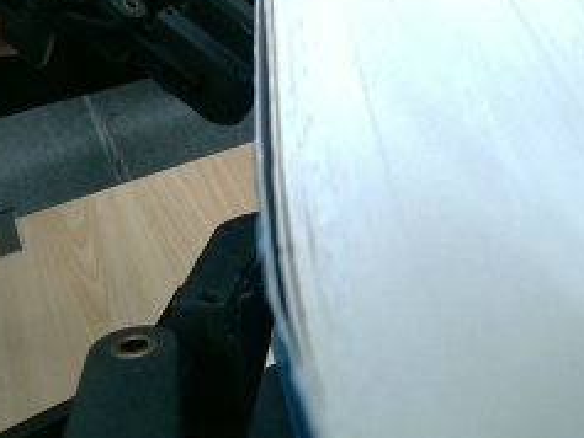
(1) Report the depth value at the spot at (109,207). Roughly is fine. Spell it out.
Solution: four hundred eighty-three millimetres
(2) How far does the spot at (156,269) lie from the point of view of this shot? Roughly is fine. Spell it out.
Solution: four hundred thirty-one millimetres
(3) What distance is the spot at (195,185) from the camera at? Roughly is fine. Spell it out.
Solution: four hundred ninety-eight millimetres
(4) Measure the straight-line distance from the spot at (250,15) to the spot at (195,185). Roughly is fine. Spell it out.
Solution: three hundred thirteen millimetres
